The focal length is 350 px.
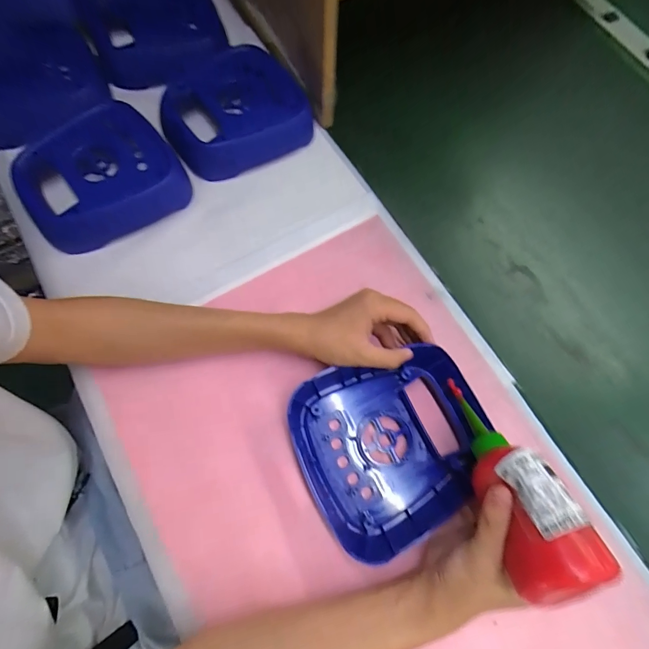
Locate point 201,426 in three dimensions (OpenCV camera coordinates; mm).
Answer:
(-129, 107, 371)

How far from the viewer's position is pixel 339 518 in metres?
0.336

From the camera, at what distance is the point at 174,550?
0.341m

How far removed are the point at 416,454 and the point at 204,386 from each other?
22.8 cm

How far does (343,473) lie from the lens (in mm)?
351

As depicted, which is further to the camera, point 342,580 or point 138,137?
point 138,137

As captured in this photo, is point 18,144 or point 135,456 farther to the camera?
point 18,144

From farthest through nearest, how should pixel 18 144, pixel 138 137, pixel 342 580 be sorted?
pixel 18 144, pixel 138 137, pixel 342 580

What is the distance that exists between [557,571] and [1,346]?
41.4 cm

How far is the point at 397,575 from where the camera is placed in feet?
1.044

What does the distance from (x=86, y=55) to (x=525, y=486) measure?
2.233 feet

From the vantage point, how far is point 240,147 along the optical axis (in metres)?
0.449

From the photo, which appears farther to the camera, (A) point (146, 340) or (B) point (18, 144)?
(B) point (18, 144)

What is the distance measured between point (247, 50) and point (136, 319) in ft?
1.316

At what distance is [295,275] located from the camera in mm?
403

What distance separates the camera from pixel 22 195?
0.399 meters

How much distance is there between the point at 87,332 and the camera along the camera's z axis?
325 mm

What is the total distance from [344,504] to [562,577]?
0.586ft

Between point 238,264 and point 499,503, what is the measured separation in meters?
0.345

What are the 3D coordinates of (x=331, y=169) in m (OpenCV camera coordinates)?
(0.009, -0.191, 0.434)

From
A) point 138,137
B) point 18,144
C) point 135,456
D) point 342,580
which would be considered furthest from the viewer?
point 18,144

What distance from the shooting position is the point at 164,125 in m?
0.431

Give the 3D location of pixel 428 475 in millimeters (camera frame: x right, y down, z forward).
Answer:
(103, 151, 352)
